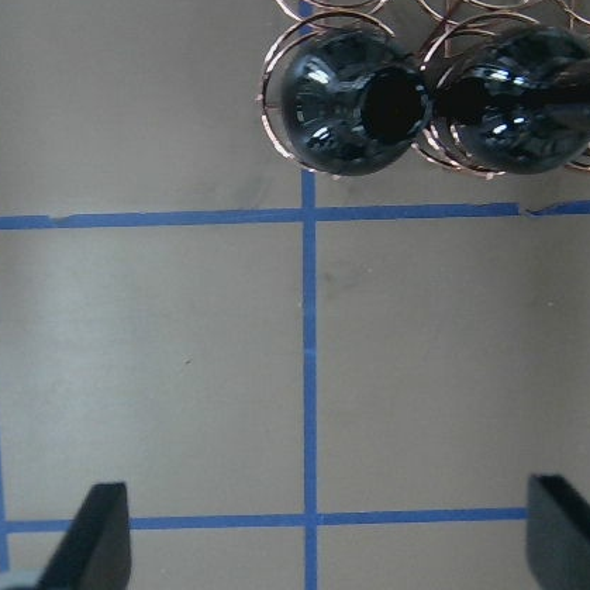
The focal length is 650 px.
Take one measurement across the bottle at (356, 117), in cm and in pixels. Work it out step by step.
Actual size ~ 6.6 cm
Opposite edges: (356, 30), (356, 173)
Size in pixels = 173 - 30 = 143 px
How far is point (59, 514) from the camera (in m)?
0.506
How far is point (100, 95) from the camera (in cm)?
46.0
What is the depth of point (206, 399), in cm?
49.3
